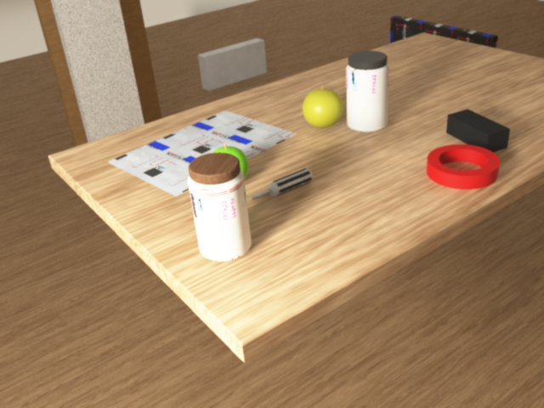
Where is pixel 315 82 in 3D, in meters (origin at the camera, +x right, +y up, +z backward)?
(0.103, 0.284, -1.375)

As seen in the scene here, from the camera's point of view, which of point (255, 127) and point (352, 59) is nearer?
point (352, 59)

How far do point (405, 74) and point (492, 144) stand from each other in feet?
1.417

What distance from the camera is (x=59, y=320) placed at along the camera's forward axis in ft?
6.503

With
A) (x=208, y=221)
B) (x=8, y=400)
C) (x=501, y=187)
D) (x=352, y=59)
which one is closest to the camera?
(x=208, y=221)

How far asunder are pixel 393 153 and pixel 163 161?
16.41 inches

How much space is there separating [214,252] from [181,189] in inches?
8.89

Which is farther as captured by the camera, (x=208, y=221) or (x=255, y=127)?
(x=255, y=127)

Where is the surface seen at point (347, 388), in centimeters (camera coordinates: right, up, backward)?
(21.1, -51.5, -164.4)

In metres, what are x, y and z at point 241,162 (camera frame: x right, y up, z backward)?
(-0.049, 0.067, -0.949)

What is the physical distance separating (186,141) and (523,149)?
2.022ft

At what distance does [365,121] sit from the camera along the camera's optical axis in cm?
110.0

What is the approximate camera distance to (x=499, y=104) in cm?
118.3

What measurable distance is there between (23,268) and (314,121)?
62.78 inches

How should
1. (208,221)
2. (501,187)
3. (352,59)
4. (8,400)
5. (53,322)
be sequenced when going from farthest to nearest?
(53,322)
(8,400)
(352,59)
(501,187)
(208,221)

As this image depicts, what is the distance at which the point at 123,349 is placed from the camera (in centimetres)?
184.1

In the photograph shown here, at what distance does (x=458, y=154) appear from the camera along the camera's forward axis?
0.985m

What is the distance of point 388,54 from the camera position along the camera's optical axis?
1.512 metres

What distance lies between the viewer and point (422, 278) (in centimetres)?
202.6

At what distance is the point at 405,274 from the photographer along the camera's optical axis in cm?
204.8

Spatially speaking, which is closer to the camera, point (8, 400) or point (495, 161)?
point (495, 161)

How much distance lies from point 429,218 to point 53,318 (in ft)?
5.064

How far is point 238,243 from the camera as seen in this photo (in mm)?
788
